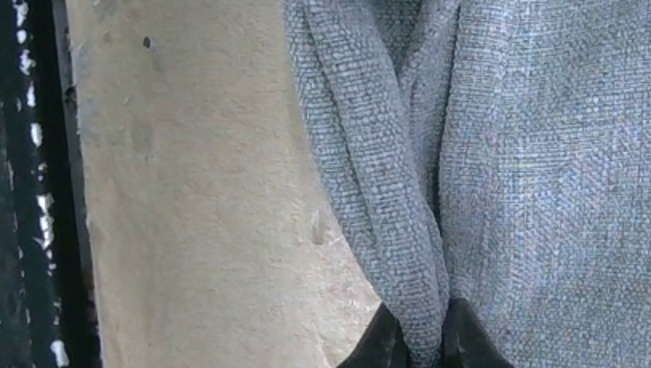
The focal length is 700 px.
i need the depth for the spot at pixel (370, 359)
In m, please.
0.104 m.
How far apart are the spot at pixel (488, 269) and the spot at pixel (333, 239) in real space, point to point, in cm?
4.0 cm.
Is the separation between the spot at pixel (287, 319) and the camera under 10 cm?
Nope.
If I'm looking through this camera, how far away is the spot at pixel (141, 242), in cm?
18.4 cm.
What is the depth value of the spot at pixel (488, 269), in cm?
14.0 cm.
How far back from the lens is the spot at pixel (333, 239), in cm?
16.5 cm.
